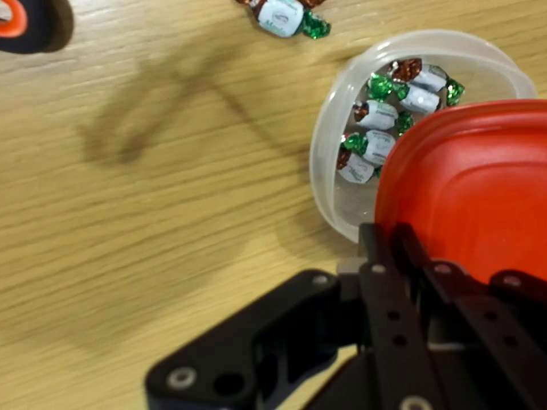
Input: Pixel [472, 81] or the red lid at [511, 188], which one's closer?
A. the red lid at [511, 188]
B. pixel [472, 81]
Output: A
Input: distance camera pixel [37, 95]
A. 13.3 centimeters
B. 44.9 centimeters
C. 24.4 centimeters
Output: C
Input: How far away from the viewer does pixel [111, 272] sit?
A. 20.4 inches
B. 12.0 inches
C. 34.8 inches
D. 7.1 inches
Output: B
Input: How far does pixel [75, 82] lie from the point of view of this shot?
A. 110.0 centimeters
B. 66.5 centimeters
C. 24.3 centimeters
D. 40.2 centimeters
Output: C
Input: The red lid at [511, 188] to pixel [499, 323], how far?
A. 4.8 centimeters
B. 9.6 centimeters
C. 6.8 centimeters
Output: B
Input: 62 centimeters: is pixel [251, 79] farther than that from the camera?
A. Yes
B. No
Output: B
